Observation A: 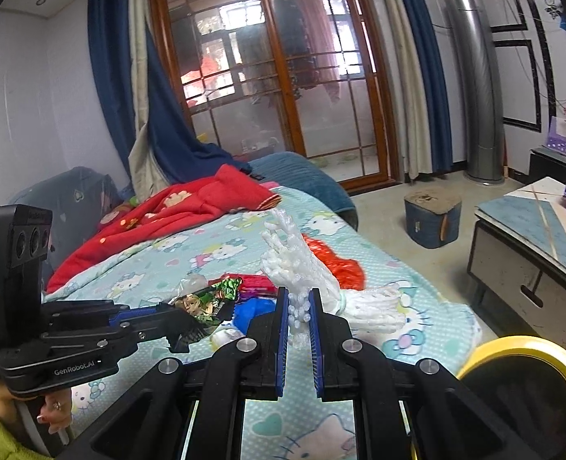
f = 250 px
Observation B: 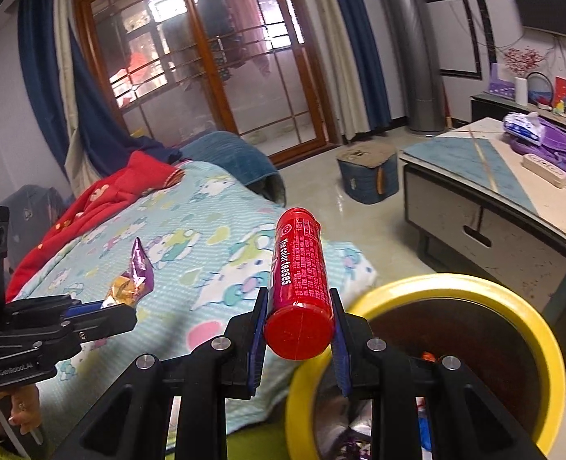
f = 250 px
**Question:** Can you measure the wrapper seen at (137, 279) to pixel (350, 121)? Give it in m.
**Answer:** 2.04 m

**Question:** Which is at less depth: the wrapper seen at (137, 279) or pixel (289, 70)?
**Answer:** The wrapper seen at (137, 279)

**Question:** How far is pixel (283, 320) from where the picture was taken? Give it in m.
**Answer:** 0.08 m

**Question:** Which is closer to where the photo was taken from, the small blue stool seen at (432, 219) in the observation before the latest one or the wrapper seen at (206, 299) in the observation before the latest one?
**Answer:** The wrapper

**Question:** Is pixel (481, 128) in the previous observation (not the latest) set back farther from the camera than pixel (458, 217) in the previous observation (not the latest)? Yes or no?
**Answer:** Yes

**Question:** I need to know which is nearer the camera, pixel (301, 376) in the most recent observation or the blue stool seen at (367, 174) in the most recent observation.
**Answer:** Pixel (301, 376) in the most recent observation

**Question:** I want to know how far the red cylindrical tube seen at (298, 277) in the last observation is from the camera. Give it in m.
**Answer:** 0.10 m

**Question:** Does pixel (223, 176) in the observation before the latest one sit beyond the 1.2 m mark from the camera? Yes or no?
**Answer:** No

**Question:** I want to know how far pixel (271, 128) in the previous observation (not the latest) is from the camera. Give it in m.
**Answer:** 1.83 m

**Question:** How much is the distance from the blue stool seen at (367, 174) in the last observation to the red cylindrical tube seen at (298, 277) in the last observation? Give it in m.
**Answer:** 1.18 m

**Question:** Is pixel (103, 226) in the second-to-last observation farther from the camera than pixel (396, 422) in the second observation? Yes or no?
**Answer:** Yes

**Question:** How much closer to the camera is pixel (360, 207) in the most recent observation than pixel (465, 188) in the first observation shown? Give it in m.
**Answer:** 0.40 m

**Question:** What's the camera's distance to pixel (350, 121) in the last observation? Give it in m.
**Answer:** 1.85 m

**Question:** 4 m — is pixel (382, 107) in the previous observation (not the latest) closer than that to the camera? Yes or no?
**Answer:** Yes

